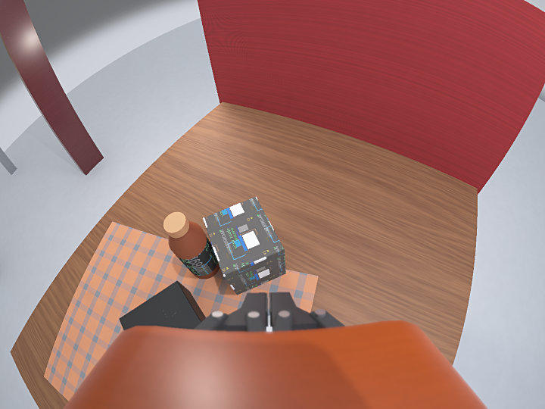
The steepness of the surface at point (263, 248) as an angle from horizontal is 0 deg.
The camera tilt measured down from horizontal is 54 deg.
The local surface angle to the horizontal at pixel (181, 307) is 0 deg.
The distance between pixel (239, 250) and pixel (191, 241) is 6 centimeters.
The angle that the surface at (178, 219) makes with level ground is 0 deg.
